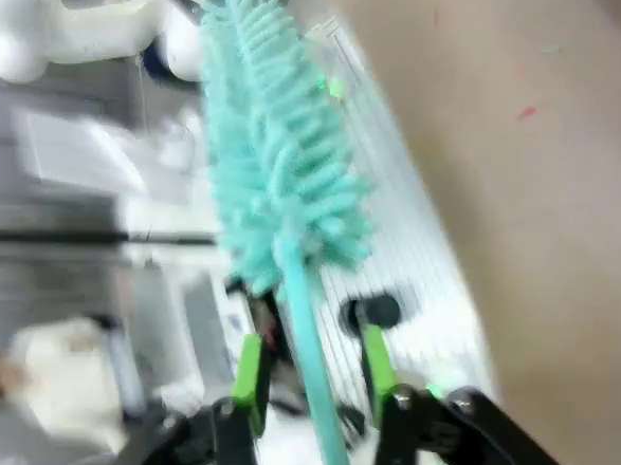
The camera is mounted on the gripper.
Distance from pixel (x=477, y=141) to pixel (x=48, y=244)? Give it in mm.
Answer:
They're about 595 mm apart.
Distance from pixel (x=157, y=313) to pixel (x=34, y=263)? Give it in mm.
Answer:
They're about 1633 mm apart.
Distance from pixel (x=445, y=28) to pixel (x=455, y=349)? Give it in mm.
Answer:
They're about 559 mm apart.
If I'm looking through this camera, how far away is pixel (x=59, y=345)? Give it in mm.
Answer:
The camera is 1341 mm from pixel (x=59, y=345).
